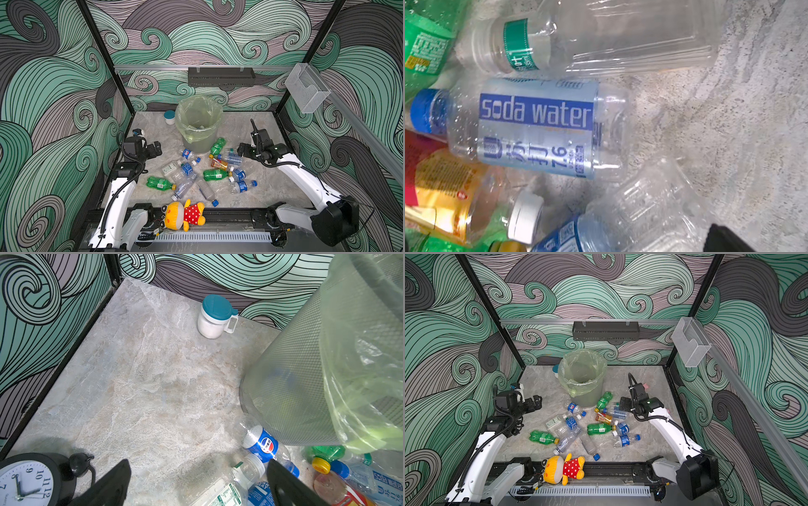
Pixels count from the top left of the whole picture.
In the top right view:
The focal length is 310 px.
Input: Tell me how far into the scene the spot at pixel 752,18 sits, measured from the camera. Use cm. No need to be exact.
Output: That's 23 cm.
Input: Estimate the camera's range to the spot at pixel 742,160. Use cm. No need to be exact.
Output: Its depth is about 24 cm.
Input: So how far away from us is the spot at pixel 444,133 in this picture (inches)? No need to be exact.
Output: 9 in, roughly.
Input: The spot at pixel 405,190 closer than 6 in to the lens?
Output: No.
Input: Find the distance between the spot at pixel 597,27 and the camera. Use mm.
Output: 238 mm from the camera.
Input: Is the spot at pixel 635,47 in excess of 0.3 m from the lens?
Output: No.
